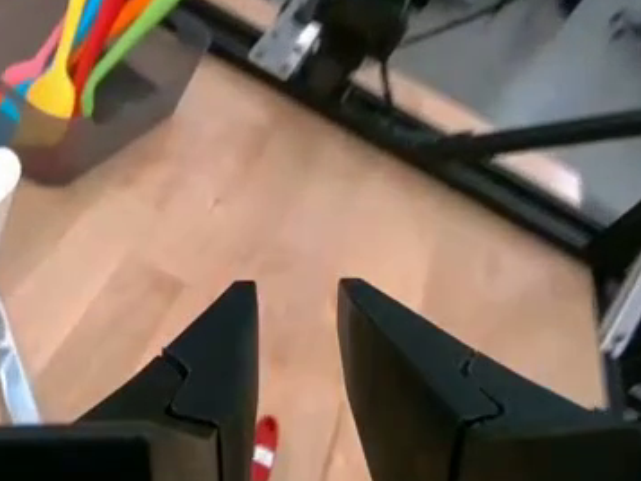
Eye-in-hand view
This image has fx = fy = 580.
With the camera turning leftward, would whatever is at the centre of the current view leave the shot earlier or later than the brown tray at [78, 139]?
Earlier
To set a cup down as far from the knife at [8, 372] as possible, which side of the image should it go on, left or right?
Right
